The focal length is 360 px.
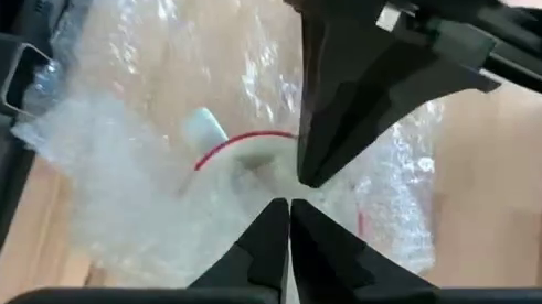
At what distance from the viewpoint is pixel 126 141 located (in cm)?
23.4

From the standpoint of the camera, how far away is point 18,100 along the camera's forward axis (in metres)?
0.23

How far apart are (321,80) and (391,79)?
0.89 inches

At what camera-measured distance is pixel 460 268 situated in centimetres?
25.0

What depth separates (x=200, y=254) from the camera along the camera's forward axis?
0.22m

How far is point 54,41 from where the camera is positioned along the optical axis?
9.51 inches

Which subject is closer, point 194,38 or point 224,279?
point 224,279

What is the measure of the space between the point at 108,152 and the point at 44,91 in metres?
0.06

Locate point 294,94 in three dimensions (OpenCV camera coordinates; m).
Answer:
(0.016, -0.041, 0.255)

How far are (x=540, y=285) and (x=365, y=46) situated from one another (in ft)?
0.83

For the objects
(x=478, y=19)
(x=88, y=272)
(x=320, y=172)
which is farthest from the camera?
(x=88, y=272)

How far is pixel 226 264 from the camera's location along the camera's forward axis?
65 millimetres

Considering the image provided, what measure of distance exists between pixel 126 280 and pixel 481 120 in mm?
274

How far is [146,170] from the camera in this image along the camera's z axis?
231 mm

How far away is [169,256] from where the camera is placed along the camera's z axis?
22.0 centimetres

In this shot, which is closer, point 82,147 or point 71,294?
point 71,294

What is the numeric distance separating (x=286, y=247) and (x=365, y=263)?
0.056 feet

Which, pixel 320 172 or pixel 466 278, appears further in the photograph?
pixel 466 278

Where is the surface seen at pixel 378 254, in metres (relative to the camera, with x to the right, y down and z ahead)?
(0.021, 0.021, 0.071)

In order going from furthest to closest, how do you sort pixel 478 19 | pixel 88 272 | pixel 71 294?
pixel 88 272
pixel 478 19
pixel 71 294

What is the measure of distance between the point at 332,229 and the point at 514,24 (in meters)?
0.09

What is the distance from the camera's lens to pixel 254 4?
0.26m

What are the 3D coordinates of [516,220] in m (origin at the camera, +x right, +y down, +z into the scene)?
(0.178, 0.050, 0.260)
